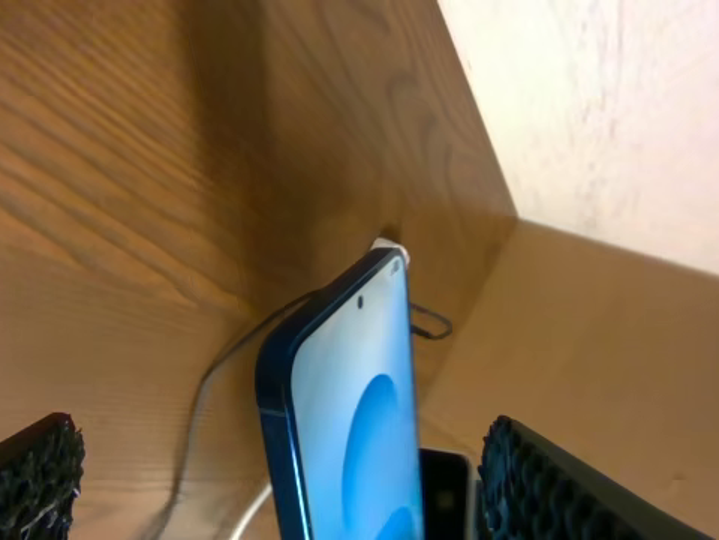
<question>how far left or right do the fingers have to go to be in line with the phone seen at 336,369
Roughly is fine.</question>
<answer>0.01 m to the right.</answer>
